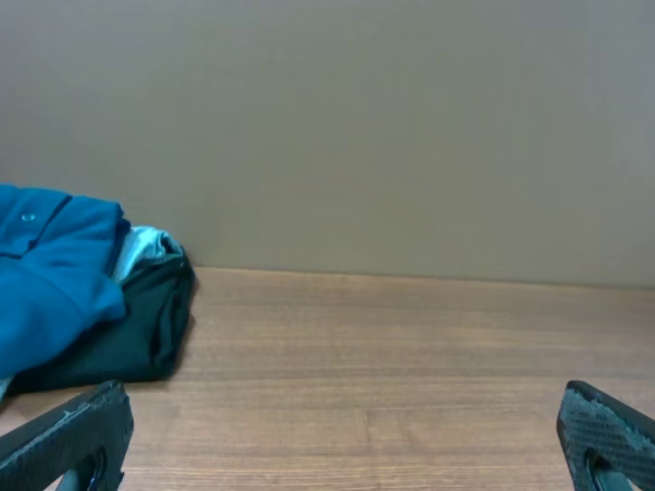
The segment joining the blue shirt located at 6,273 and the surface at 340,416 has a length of 32.0 centimeters.
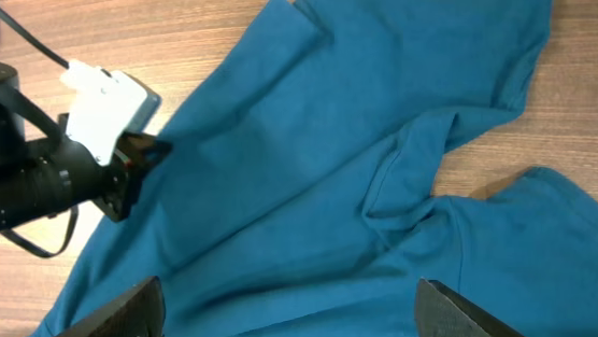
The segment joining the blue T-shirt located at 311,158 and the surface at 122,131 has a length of 18.2 centimeters.
